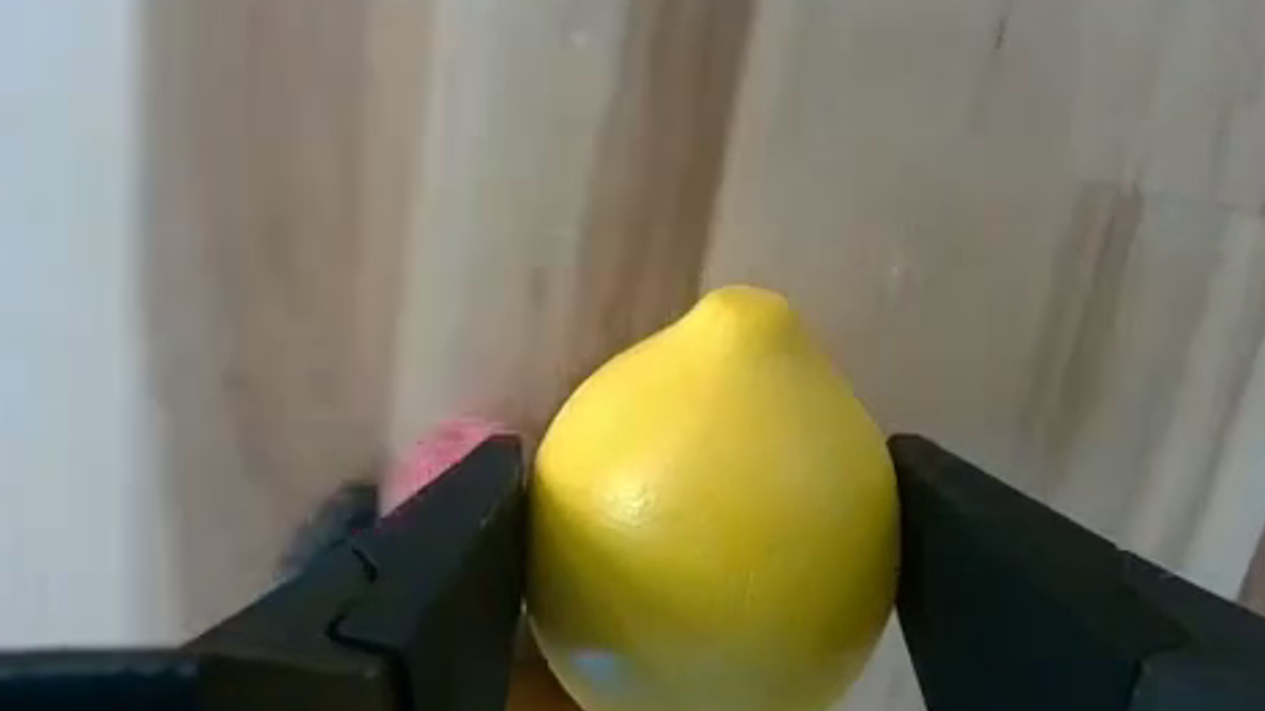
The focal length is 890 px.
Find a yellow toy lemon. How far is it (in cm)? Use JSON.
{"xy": [718, 535], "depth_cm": 8.7}
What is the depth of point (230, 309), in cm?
13.9
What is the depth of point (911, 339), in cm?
12.9
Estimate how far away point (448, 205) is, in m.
0.131
